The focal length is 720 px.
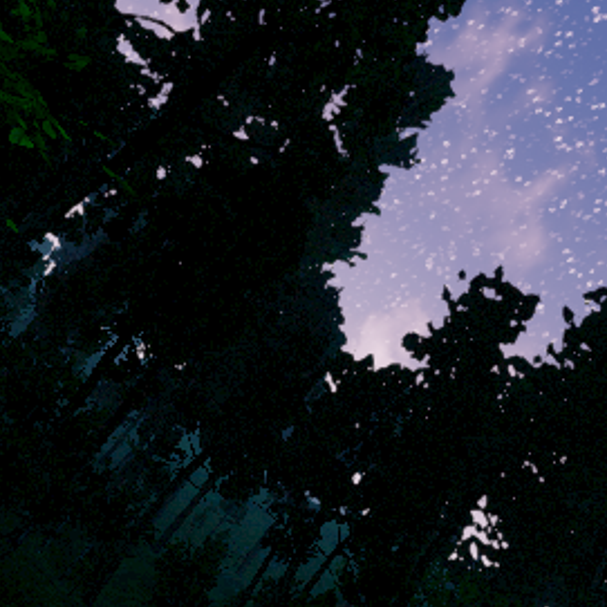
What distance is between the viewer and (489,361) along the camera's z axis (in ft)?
187

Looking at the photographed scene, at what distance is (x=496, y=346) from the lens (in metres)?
60.0

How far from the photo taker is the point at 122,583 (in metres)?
57.6

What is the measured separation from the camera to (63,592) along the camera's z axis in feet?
135

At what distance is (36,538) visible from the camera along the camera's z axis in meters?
52.7

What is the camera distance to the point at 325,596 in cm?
2731
